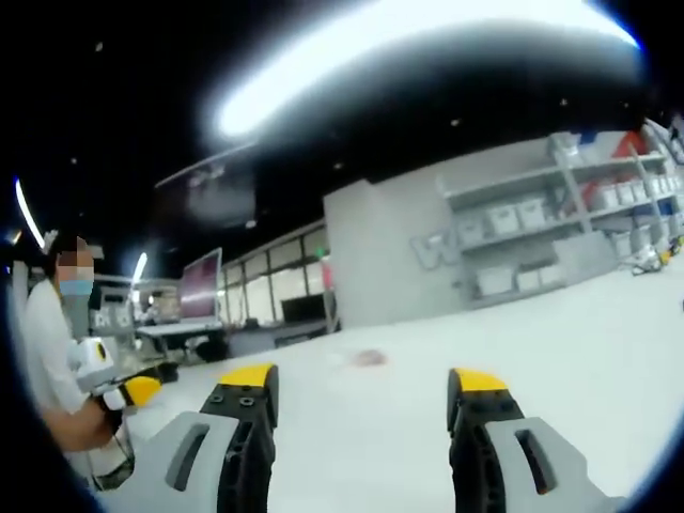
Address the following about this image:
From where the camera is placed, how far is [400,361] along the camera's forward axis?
45.6cm

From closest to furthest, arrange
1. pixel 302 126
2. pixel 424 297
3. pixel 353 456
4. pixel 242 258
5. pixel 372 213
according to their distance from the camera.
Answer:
pixel 353 456 → pixel 302 126 → pixel 424 297 → pixel 372 213 → pixel 242 258

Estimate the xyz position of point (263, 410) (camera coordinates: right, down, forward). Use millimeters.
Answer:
(-35, 54, 65)

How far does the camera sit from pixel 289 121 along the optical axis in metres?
2.033

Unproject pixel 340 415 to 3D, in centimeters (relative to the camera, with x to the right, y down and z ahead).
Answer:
(-2.2, 19.1, 24.1)

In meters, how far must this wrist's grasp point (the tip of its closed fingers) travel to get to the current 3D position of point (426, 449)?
0.116

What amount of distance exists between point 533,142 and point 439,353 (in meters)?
3.439

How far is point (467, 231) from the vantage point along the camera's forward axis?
2209 mm

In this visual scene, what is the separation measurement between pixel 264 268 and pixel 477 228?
4.092 meters

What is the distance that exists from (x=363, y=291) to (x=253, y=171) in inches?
96.12

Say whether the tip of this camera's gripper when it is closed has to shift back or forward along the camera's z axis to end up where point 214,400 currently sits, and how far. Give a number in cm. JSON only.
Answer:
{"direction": "back", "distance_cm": 6.6}

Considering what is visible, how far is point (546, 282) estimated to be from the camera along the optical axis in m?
1.717

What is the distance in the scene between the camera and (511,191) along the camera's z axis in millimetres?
2085

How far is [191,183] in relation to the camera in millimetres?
683

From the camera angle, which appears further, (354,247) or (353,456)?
(354,247)

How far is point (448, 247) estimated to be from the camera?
106.85 inches

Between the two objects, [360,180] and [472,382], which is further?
[360,180]

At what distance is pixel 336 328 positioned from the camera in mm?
2943

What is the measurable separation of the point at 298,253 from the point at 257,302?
1.540 meters

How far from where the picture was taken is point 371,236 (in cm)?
305.1

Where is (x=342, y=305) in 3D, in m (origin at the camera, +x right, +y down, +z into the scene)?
(-0.201, 0.549, 3.045)

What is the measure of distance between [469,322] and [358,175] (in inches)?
111.31

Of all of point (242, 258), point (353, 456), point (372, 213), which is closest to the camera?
point (353, 456)

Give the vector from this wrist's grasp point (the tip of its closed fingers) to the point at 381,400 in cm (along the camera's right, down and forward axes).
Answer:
(2.2, 13.3, 14.5)

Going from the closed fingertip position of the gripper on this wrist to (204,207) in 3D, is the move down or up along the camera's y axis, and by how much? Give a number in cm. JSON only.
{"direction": "up", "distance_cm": 26.4}

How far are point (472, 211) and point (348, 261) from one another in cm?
177.1

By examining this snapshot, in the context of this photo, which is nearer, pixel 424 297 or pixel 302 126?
pixel 302 126
